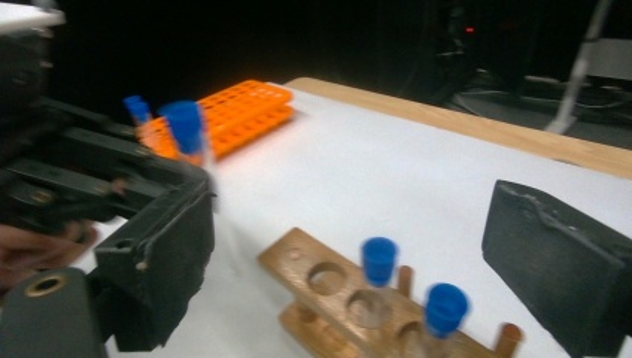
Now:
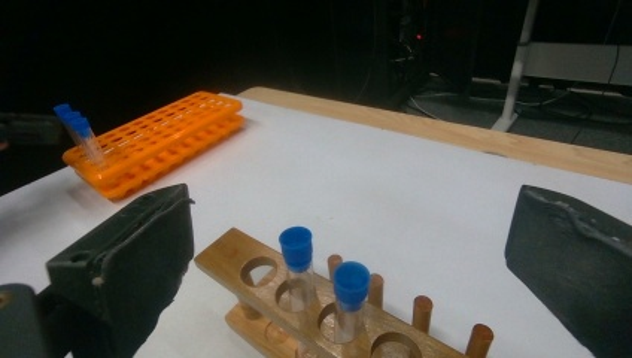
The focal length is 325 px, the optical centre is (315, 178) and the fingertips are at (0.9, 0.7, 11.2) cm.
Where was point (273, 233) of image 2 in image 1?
[329, 234]
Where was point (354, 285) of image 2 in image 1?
[448, 311]
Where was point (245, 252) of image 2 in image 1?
[310, 255]
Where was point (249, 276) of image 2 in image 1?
[313, 281]
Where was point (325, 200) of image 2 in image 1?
[379, 201]
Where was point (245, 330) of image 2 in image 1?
[299, 333]
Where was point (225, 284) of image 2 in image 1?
[290, 287]
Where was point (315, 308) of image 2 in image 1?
[390, 325]
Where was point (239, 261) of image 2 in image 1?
[303, 264]
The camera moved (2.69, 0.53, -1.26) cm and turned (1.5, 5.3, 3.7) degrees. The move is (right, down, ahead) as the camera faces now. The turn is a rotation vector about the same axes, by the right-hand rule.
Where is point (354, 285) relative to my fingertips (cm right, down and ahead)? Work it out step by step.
In image 1: (448, 311)
Lens distortion: small
Without the rotation = (448, 311) rotated by (-1.5, -5.3, -3.7) degrees = (424, 309)
Shift in x = 424 − 354 = 70 px
Pixels from centre = 424 − 315 = 109 px
Depth = (focal length × move right − pixels from centre × move ahead) / shift = (325 × 2.69 − 109 × (-1.26)) / 70 = (874.25 − (-137.34)) / 70 = 1011.59 / 70 = 14.5 cm
Right of the camera = (x − centre x) × depth / focal length = (354 − 315) × 14.5 / 325 = 1.7 cm
Down from the camera = (y − centre y) × depth / focal length = (285 − 178) × 14.5 / 325 = 4.8 cm
From the fingertips = (right, down, depth) − fingertips = (1.7, 4.8, 14.5) − (0.9, 0.7, 11.2) = (0.8, 4.1, 3.3) cm
Between the fingers? no
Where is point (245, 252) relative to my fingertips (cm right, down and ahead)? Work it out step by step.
In image 1: (310, 255)
Lens distortion: small
Without the rotation = (310, 255) rotated by (-1.5, -5.3, -3.7) degrees = (285, 266)
Shift in x = 285 − 245 = 40 px
Pixels from centre = 285 − 315 = -30 px
Depth = (focal length × move right − pixels from centre × move ahead) / shift = (325 × 2.69 − (-30) × (-1.26)) / 40 = (874.25 − 37.8) / 40 = 836.45 / 40 = 20.9 cm
Right of the camera = (x − centre x) × depth / focal length = (245 − 315) × 20.9 / 325 = -4.5 cm
Down from the camera = (y − centre y) × depth / focal length = (252 − 178) × 20.9 / 325 = 4.8 cm
From the fingertips = (right, down, depth) − fingertips = (-4.5, 4.8, 20.9) − (0.9, 0.7, 11.2) = (-5.4, 4.1, 9.7) cm
Between the fingers? no
